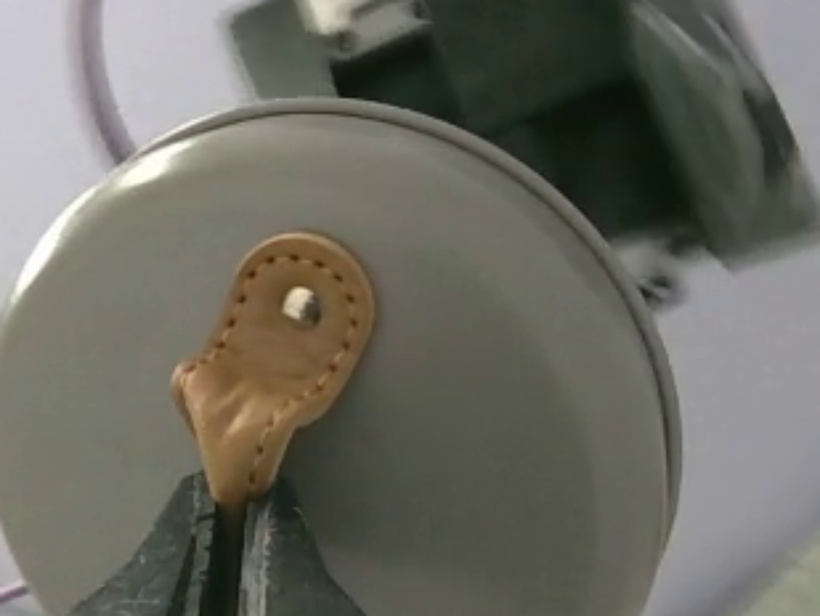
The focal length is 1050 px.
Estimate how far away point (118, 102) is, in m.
0.678
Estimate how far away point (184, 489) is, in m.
0.137
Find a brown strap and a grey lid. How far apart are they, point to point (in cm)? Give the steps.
Brown strap: at (293, 333), depth ~ 13.6 cm
Grey lid: at (486, 481), depth ~ 13.8 cm
Gap in the image plane ~ 3.2 cm
Depth gap = 13.8 - 13.6 = 0.2 cm
Total distance = sqrt(gap in the image plane**2 + depth gap**2) = sqrt(3.2**2 + 0.2**2) = 3.2 cm
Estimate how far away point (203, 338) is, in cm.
14.5
